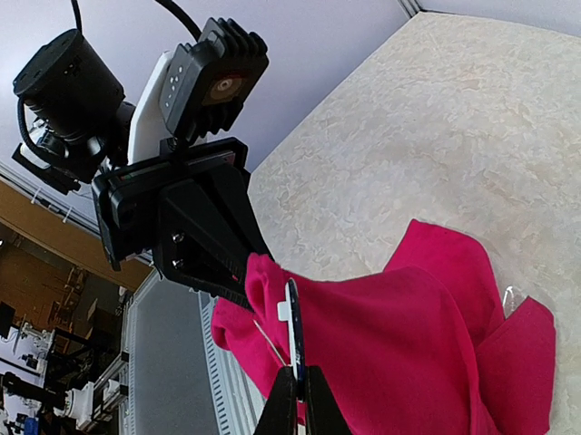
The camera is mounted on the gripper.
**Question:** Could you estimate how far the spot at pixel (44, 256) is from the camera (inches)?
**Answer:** 145.0in

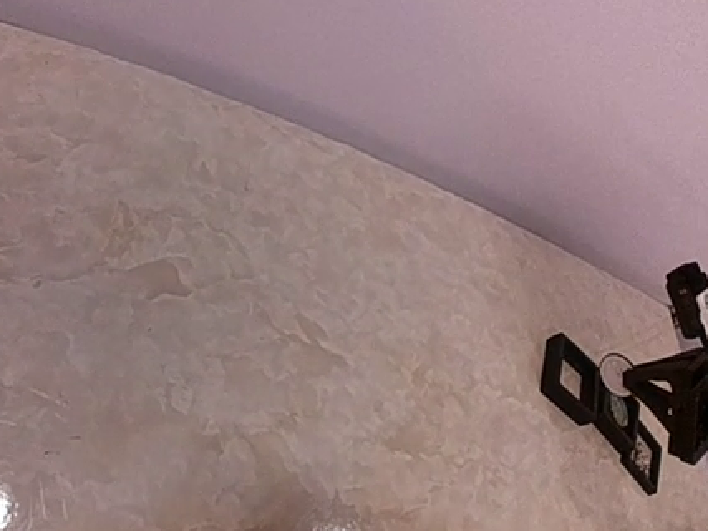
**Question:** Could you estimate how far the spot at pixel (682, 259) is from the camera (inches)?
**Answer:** 29.3in

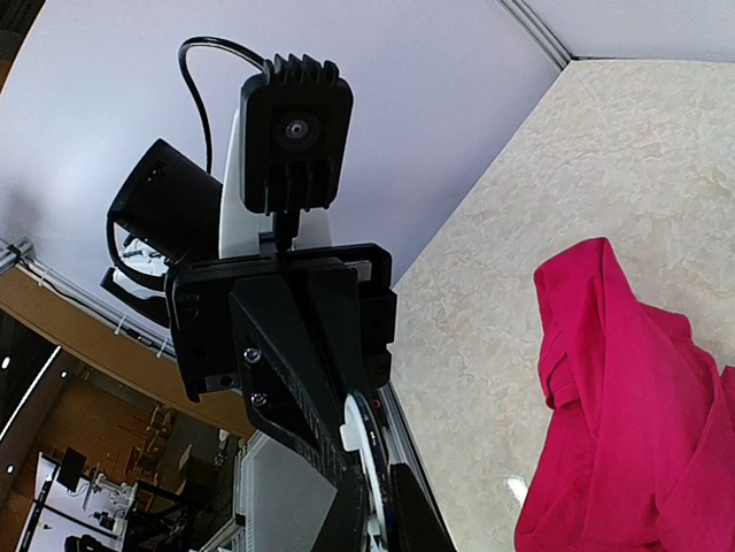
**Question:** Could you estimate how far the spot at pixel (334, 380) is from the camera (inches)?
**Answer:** 4.5in

